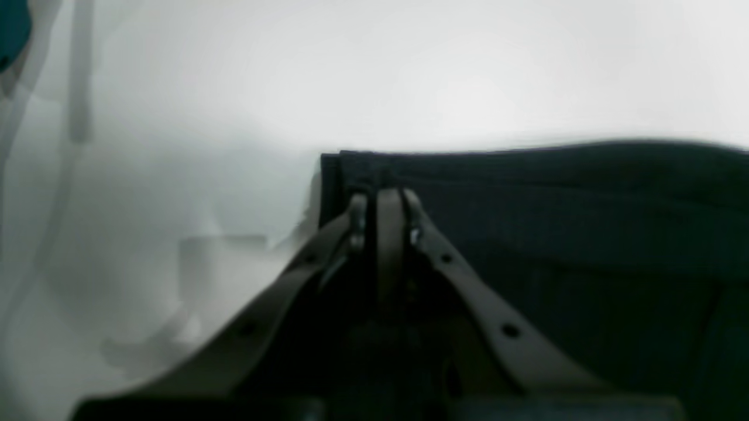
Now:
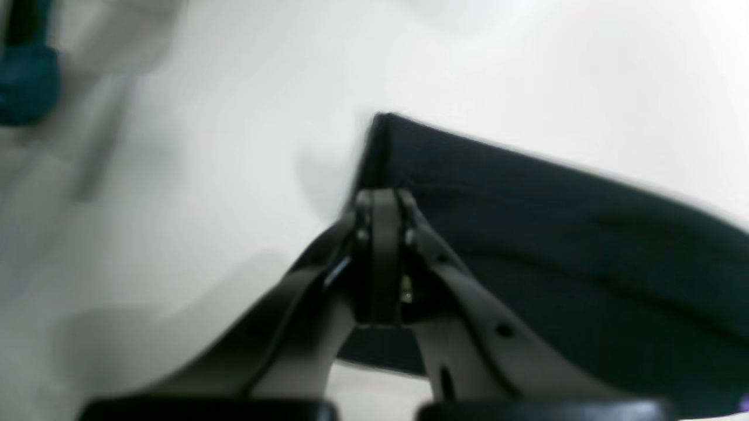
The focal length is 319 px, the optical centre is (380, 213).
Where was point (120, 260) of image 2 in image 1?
[144, 201]
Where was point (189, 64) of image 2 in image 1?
out of view
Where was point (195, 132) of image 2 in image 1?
[181, 27]
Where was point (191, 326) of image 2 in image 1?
[236, 264]
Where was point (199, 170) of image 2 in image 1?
[199, 78]
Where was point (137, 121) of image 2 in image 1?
[112, 28]
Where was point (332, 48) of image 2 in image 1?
out of view
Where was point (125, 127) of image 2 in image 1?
[102, 38]
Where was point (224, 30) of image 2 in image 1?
out of view
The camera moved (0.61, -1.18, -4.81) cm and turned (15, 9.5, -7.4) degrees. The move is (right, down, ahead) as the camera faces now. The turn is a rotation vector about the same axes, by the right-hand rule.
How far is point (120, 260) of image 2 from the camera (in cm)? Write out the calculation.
Match in image 1: (144, 201)
Lens distortion: small
Without the rotation = (144, 201) rotated by (-15, -9.5, 7.4) degrees = (44, 251)
Parallax in x = 44 - 120 = -76 px
Pixels from centre = 44 - 380 = -336 px
Depth = (focal length × move right - pixels from centre × move ahead) / parallax = (319 × 0.61 - (-336) × (-4.81)) / (-76) = (194.59 - 1616.16) / (-76) = -1421.57 / (-76) = 18.7 cm
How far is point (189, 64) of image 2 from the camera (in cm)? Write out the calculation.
Match in image 1: out of view, so can't triangulate
Depth ≈ 21.7 cm
